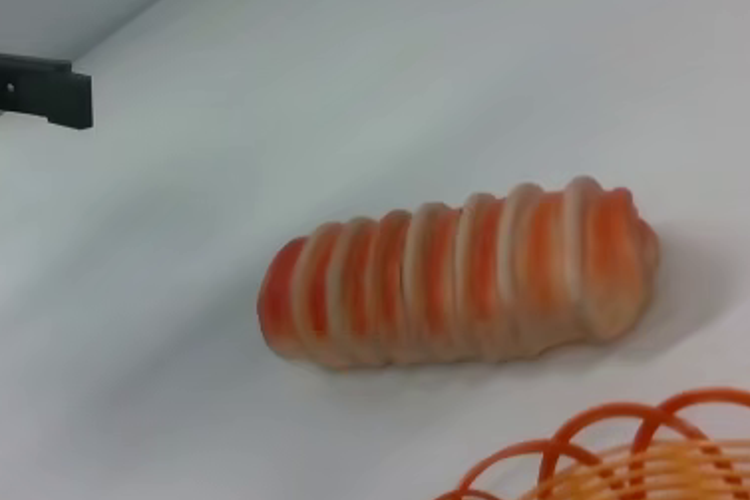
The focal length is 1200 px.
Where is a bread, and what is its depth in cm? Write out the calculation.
Location: (458, 273)
Edge pixels: (259, 324), (659, 244)
Apparent size = √((659 - 259)² + (324 - 244)²) = 408 px
True size ≈ 14.1 cm
Distance from the camera = focal length · true size / apparent size = 1200 · 14.1 / 408 = 41.5 cm
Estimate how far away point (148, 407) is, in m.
0.497
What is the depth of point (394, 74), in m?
0.613
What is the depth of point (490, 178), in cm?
49.7
